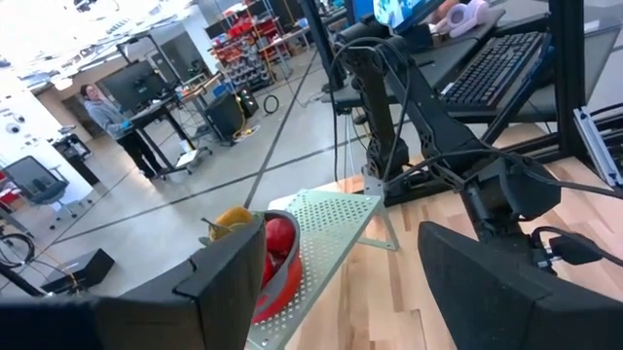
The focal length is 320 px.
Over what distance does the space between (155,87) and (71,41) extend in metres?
1.859

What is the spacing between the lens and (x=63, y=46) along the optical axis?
4.532 m

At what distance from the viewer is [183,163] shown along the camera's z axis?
4.421 meters

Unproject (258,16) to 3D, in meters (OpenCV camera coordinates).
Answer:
(-0.878, -2.551, 4.936)

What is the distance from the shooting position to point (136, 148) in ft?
13.950

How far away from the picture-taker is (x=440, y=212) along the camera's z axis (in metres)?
0.671

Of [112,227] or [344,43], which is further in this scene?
[112,227]

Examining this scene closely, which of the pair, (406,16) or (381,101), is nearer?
(381,101)

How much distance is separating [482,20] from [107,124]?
413.8cm

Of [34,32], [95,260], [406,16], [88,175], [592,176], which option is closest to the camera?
[592,176]

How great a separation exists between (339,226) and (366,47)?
302 mm

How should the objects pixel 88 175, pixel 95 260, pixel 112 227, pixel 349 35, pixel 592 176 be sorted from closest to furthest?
pixel 349 35, pixel 592 176, pixel 95 260, pixel 112 227, pixel 88 175

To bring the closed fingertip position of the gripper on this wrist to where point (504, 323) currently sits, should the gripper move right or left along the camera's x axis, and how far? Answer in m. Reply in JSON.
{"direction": "right", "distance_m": 0.030}

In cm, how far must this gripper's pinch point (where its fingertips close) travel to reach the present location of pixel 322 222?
48.7

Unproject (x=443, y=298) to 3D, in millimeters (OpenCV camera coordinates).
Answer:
(37, 35, 90)

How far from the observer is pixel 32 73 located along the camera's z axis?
4567 mm

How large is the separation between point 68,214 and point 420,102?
596.7 centimetres

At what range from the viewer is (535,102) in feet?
2.363

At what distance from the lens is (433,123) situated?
44.5 cm

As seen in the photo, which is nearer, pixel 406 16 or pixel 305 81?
pixel 406 16

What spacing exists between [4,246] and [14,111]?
285.8 cm

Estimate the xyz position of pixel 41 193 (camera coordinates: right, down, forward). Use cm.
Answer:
(-407.9, 24.1, 466.0)

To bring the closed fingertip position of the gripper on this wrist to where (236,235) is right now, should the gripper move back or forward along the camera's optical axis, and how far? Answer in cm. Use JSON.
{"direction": "back", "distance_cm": 1.9}

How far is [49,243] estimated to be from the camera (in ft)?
14.206

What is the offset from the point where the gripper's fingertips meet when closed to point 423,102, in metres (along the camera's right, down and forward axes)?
(0.147, -0.127, 0.341)

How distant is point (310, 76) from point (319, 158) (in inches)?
120.11

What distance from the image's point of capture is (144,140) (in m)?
4.343
